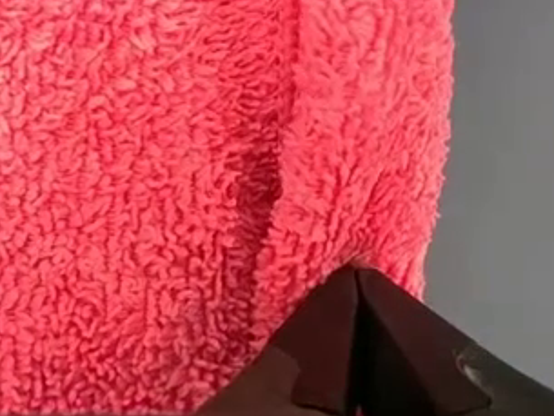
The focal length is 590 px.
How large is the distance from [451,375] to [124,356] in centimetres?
6.1

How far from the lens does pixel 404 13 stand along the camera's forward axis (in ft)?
0.34

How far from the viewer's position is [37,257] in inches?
3.88

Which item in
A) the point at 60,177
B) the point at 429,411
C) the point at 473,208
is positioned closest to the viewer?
the point at 429,411

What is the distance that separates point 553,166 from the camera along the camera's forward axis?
14.5 centimetres

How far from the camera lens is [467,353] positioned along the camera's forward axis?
72 millimetres

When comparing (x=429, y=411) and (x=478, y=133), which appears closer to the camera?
(x=429, y=411)

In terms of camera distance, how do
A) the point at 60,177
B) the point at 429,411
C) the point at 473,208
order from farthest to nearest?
the point at 473,208, the point at 60,177, the point at 429,411

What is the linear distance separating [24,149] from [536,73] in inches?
4.60

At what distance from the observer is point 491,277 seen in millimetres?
137

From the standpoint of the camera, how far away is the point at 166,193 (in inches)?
4.02

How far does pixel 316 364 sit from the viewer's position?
2.75 inches

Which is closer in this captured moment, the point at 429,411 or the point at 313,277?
the point at 429,411

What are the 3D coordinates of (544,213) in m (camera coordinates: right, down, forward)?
(0.066, 0.001, 0.144)

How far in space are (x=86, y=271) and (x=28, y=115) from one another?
0.03m

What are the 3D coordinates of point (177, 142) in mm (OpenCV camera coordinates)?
(-17, -11, 102)

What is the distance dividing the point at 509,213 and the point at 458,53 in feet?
0.13

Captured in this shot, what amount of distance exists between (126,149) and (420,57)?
0.05m

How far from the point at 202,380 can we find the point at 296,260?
29 mm

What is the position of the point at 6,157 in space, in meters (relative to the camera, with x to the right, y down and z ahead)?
(-0.043, -0.008, 0.095)

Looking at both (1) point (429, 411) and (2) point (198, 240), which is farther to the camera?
(2) point (198, 240)

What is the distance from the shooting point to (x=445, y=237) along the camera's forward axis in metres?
0.13

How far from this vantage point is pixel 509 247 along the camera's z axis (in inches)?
5.48
